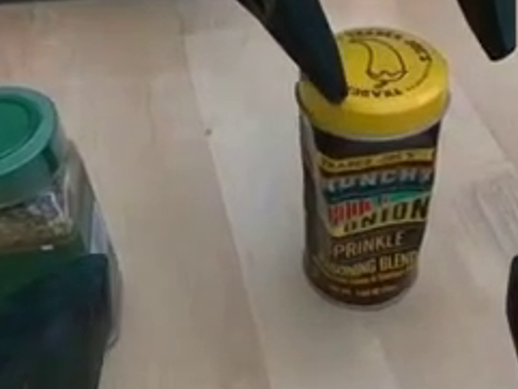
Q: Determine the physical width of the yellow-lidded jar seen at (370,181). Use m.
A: 0.044 m
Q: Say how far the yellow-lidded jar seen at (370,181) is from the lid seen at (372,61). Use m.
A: 0.040 m
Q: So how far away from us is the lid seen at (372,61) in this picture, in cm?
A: 23.1 cm
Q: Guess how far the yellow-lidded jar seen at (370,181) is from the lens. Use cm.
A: 23.5 cm
